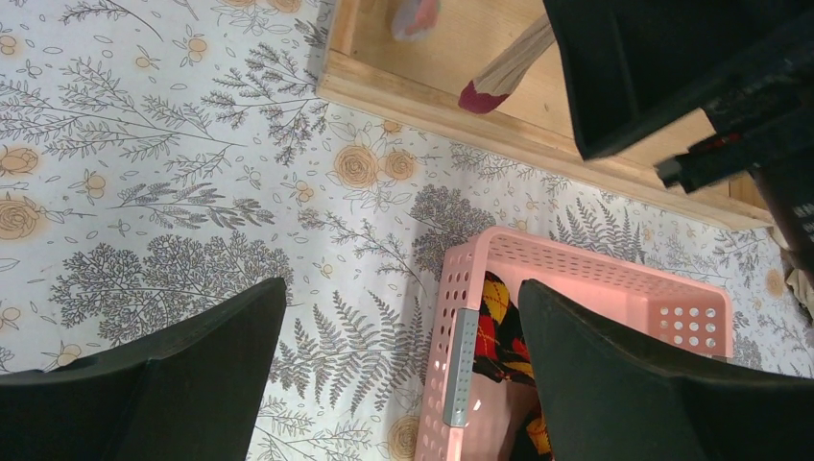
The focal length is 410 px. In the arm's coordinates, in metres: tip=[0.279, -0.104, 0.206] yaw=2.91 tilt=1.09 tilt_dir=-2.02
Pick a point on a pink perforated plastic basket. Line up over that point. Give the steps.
Pink perforated plastic basket: pixel (665, 304)
Spot straight below the gripper: (312, 297)
Offset right in the image: about 0.380 m
Offset up in the image: about -0.006 m
Image right, in the arm's axes = (cos(yaw), sin(yaw)) = (cos(2.91), sin(2.91)) = (-0.973, 0.230)
Image up, in the arm's axes = (-sin(yaw), cos(yaw)) = (-0.230, -0.973)
Move = offset right * image right + offset up * image up = 0.380 * (-0.973, 0.230) + (-0.006) * (-0.230, -0.973) = (-0.368, 0.093) m
New position = tip + move = (0.279, -0.104) + (-0.368, 0.093) = (-0.089, -0.011) m
Distance to move = sqrt((-0.368)^2 + 0.093^2) = 0.380 m
Lined up already (within 0.02 m)? 0.380 >= 0.02, so no
